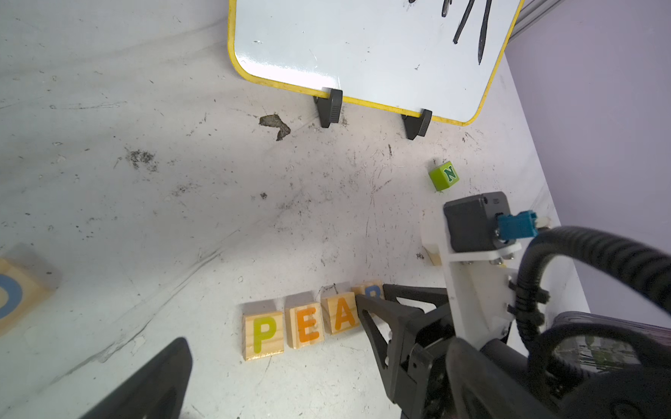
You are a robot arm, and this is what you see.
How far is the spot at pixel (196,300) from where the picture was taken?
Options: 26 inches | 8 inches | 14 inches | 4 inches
8 inches
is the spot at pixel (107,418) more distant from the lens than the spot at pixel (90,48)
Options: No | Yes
No
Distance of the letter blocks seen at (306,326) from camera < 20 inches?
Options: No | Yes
Yes
